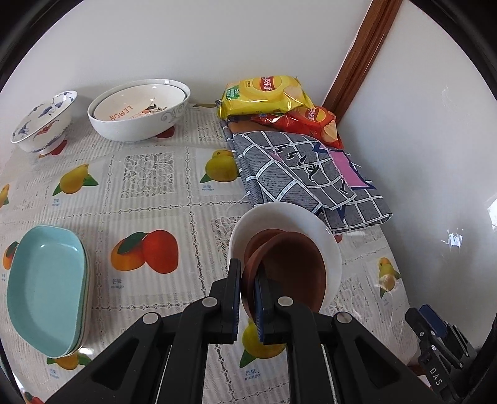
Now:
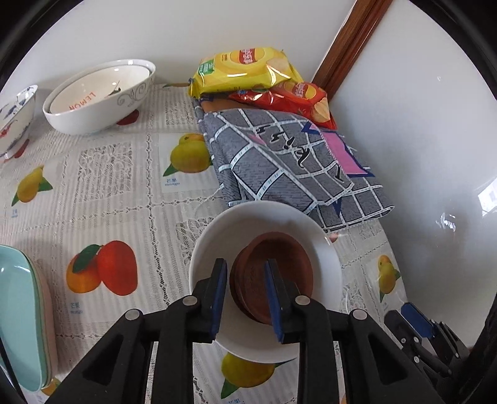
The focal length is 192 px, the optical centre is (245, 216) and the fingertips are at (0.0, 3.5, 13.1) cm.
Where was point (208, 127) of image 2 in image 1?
[237, 146]
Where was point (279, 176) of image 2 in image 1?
[293, 185]
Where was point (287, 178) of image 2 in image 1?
[300, 186]
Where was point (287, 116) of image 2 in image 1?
[300, 137]
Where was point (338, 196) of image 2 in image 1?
[342, 203]
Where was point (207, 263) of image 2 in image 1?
[236, 251]
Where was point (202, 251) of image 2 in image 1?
[233, 242]
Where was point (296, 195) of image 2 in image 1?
[306, 199]
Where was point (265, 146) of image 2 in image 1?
[283, 162]
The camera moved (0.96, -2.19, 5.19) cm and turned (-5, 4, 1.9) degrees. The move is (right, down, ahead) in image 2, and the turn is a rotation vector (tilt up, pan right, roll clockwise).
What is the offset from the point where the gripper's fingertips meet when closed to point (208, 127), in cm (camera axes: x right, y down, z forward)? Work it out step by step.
Match in image 1: (237, 146)
Lens distortion: too large to triangulate
Depth by eye ~ 20.7 cm
Right of the camera ~ -4.4 cm
Down from the camera ~ -10.5 cm
From the fingertips = (right, down, depth) - fingertips = (-4.4, -10.5, 20.7) - (0.0, 3.5, 13.1) = (-4.4, -14.0, 7.6) cm
Between the fingers? no
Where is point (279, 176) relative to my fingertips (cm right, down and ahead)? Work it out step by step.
Match in image 1: (293, 185)
Lens distortion: small
Without the rotation = (293, 185) rotated by (5, -4, -1.9) degrees = (278, 167)
Disparity in y = 167 - 176 = -9 px, too small to triangulate
Depth by eye ~ 16.3 cm
Right of the camera = (x - centre x) * depth / focal length = (279 - 245) * 16.3 / 192 = 2.9 cm
Down from the camera = (y - centre y) * depth / focal length = (176 - 216) * 16.3 / 192 = -3.4 cm
From the fingertips = (right, down, depth) - fingertips = (2.9, -3.4, 16.3) - (0.0, 3.5, 13.1) = (2.9, -6.9, 3.2) cm
Between the fingers? no
